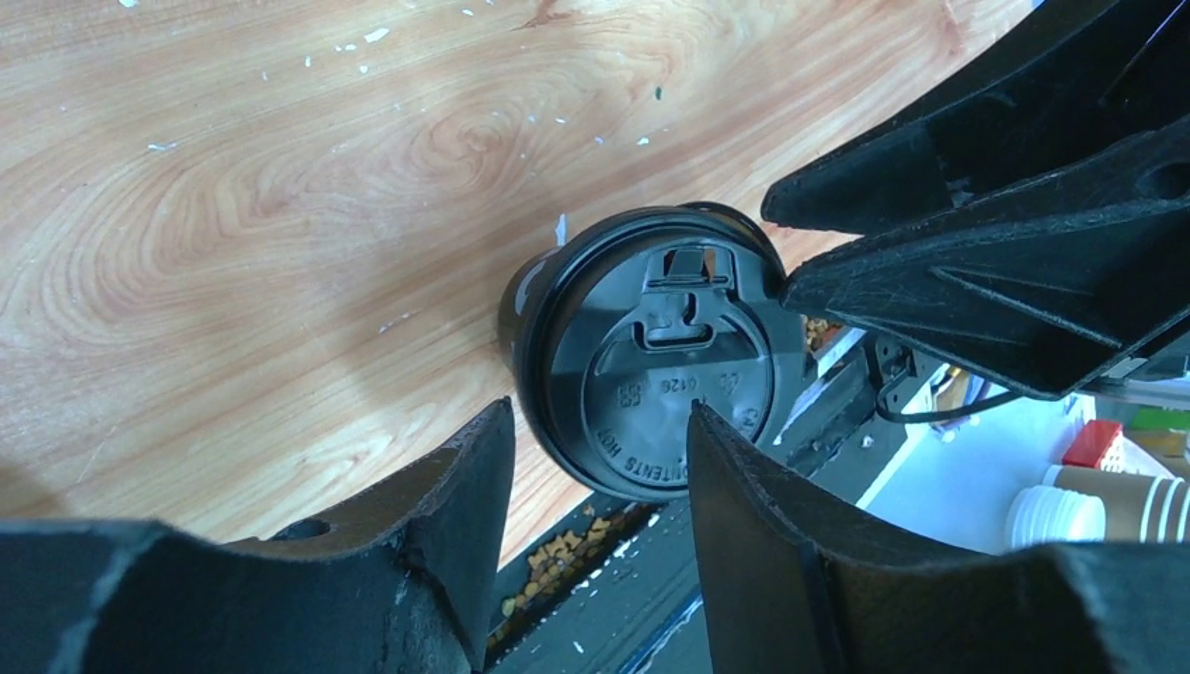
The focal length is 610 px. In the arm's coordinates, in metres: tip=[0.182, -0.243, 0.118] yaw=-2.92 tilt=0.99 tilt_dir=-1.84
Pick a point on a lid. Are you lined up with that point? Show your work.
Lid: pixel (660, 353)
Where the gripper would land if lowered vertically: (567, 405)
Gap right in the image ≈ 0.025 m
Gap up in the image ≈ 0.014 m
Image right, in the arm's axes = (cos(yaw), sin(yaw)) = (cos(-2.92), sin(-2.92)) = (-0.976, -0.220)
Image up, in the arm's axes = (-sin(yaw), cos(yaw)) = (0.220, -0.976)
Move = gap right × image right + gap up × image up = 0.025 × (-0.976, -0.220) + 0.014 × (0.220, -0.976) = (-0.021, -0.019) m
Goal = tip + move = (0.182, -0.243) + (-0.021, -0.019) = (0.161, -0.262) m
Distance to move = √((-0.021)² + (-0.019)²) = 0.028 m
Lined up (within 0.02 m)? 0.028 ≥ 0.02, so no
